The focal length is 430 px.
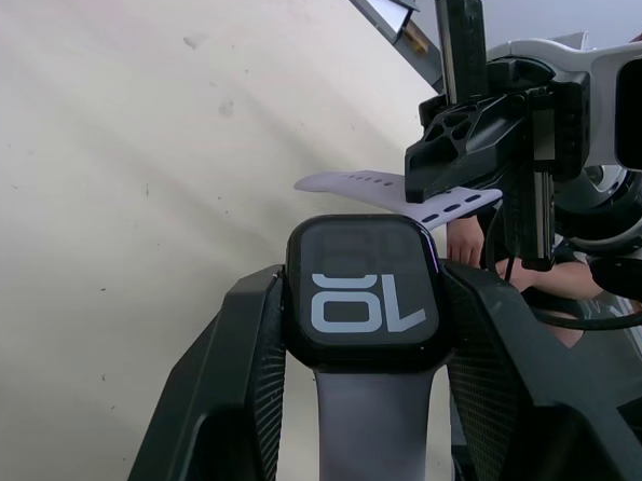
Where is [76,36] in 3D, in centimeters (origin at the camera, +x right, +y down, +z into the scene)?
(-12.6, -10.5, 21.7)

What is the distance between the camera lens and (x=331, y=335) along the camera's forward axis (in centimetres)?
8.3

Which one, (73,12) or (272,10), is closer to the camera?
(73,12)

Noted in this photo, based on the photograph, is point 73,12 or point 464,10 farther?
point 73,12

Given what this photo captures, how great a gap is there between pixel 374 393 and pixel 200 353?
36 millimetres

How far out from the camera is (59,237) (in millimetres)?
166

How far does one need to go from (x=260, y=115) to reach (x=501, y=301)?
243 mm

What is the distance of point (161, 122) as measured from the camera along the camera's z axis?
227mm

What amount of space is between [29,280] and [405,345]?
139 millimetres

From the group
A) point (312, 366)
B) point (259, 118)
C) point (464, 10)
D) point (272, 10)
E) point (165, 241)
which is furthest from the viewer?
point (272, 10)

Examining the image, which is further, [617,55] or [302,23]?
[302,23]

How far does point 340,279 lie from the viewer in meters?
0.09

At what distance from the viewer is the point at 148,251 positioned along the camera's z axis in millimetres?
187

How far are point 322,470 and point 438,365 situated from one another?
0.109ft

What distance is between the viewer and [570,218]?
0.994ft

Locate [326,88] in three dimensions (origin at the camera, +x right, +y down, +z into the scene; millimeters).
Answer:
(4, -131, 367)

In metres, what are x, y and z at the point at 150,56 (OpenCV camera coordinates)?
(-0.099, -0.106, 0.245)

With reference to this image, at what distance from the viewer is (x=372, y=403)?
8.5 cm

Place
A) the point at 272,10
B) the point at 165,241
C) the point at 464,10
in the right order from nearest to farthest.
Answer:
1. the point at 464,10
2. the point at 165,241
3. the point at 272,10

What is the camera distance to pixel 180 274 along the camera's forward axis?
192 millimetres

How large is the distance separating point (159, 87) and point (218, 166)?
0.182 feet

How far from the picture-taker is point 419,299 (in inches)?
3.50

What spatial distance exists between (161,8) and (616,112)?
0.26m
